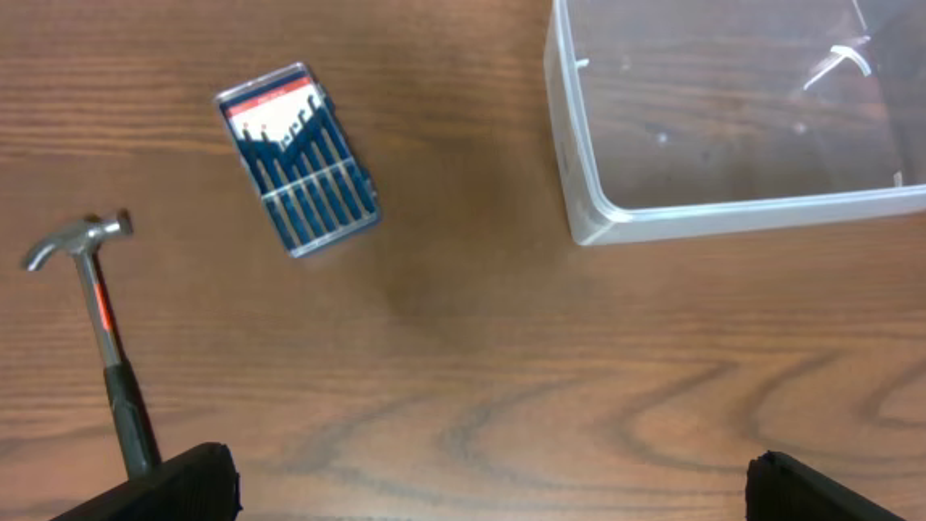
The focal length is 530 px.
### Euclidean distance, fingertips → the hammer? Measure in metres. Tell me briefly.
It measures 0.380m.

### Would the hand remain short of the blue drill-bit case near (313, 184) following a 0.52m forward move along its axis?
no

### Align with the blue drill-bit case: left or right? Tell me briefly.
The blue drill-bit case? left.

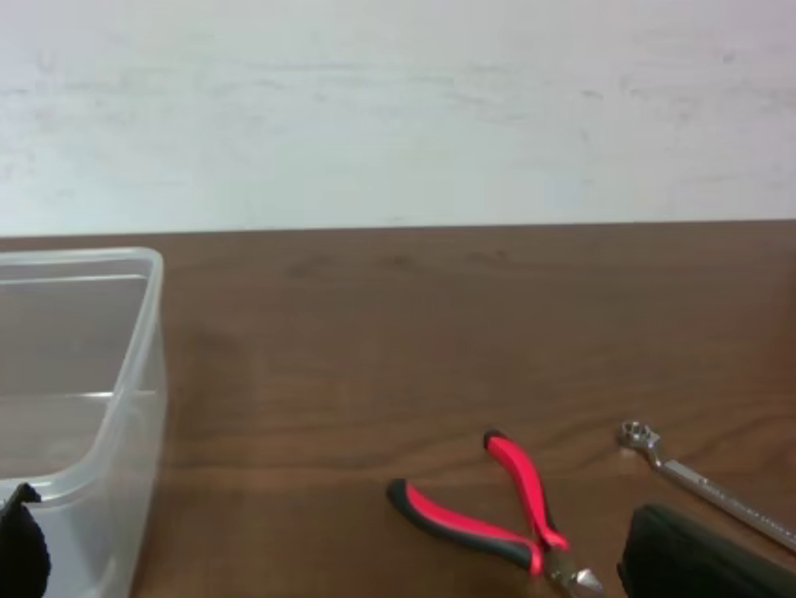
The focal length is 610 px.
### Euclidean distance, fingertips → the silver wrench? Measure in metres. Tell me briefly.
It measures 0.313m.

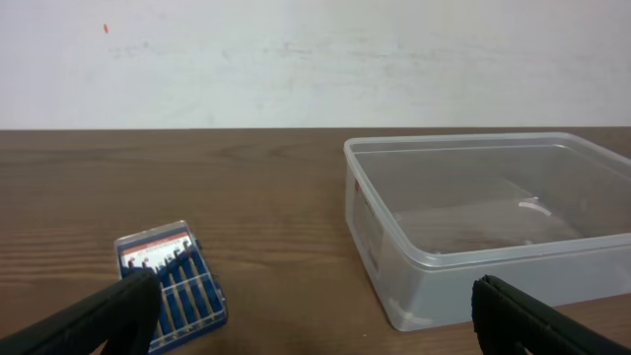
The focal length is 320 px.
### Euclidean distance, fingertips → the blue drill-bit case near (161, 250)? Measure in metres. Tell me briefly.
It measures 0.276m.

